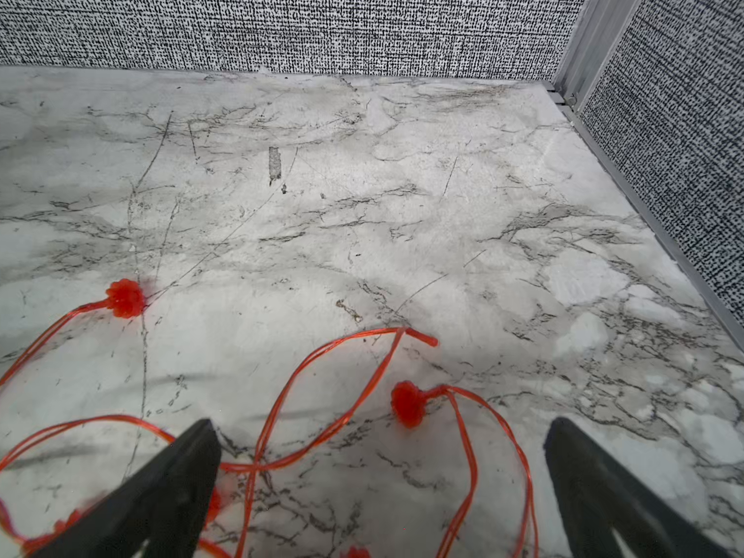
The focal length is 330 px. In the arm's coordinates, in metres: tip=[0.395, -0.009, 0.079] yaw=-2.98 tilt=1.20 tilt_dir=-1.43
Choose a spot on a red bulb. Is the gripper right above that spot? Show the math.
Red bulb: pixel (124, 294)
Where the gripper would land: (374, 487)
Gap right in the picture: about -0.138 m
Gap up in the picture: about 0.077 m
Picture right, in the arm's axes = (cos(yaw), sin(yaw)) = (cos(-2.98), sin(-2.98)) = (-0.987, -0.161)
Picture up, in the arm's axes = (-sin(yaw), cos(yaw)) = (0.161, -0.987)
Move = gap right * picture right + gap up * picture up = -0.138 * (-0.987, -0.161) + 0.077 * (0.161, -0.987) = (0.149, -0.054) m
New position = tip + move = (0.395, -0.009) + (0.149, -0.054) = (0.544, -0.063) m
Length of the move = sqrt(0.149^2 + (-0.054)^2) = 0.158 m
Lined up (within 0.02 m)? 0.158 >= 0.02, so no
